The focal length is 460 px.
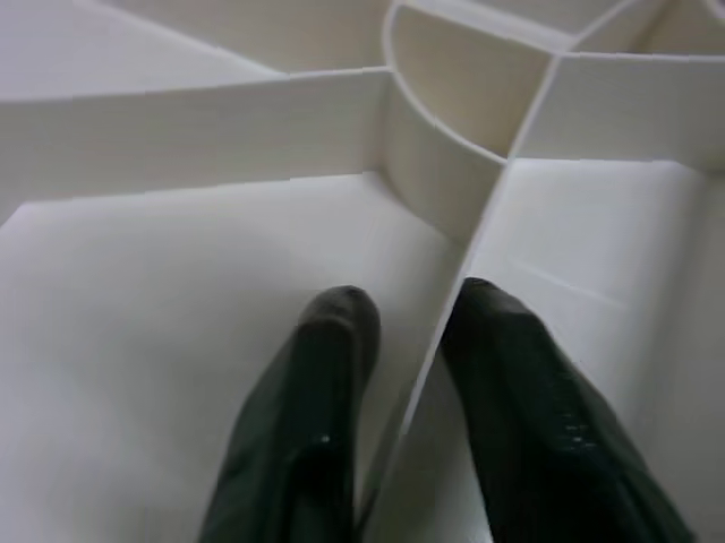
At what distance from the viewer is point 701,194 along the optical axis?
0.121 metres

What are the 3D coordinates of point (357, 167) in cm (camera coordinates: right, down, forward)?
(-0.2, -3.0, 13.6)

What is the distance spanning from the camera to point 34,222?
5.26 inches

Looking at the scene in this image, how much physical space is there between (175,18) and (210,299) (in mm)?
91

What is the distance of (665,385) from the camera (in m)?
0.107

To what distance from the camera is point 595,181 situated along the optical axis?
0.134 meters

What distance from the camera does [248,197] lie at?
0.447 ft

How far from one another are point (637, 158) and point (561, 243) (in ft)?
0.133

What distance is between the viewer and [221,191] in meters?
0.137

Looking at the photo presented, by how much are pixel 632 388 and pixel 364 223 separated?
0.260 ft

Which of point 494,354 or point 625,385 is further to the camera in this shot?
point 625,385

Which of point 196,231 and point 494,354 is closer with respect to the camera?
point 494,354

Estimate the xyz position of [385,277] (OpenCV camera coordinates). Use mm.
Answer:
(5, 2, 107)

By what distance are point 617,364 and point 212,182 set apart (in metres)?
0.119

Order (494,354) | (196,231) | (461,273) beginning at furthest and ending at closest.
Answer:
(196,231), (461,273), (494,354)

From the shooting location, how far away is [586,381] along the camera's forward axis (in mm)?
76

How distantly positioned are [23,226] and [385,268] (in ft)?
0.350

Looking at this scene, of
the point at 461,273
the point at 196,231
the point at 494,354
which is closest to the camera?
the point at 494,354

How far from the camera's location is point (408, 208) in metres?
0.132

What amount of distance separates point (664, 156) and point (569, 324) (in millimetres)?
62

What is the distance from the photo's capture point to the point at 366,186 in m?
0.137

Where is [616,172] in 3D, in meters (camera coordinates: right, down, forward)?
(0.074, -0.029, 0.135)

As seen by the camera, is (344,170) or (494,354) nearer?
(494,354)
